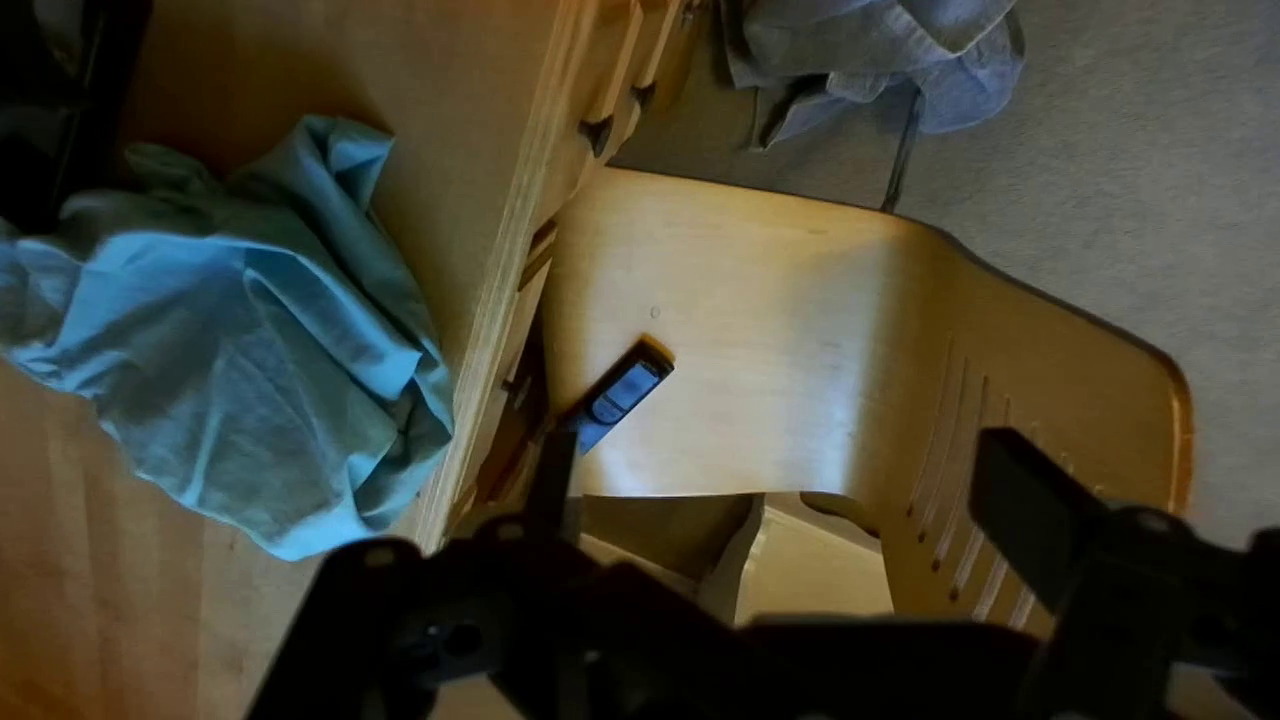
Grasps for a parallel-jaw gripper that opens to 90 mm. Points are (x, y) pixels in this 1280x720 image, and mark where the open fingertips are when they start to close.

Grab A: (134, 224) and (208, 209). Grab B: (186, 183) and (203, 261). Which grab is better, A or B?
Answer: B

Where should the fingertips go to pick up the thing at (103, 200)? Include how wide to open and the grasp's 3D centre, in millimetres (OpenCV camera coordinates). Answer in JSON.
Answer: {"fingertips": [[151, 163], [189, 268]], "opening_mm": 58, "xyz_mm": [-260, -81, 402]}

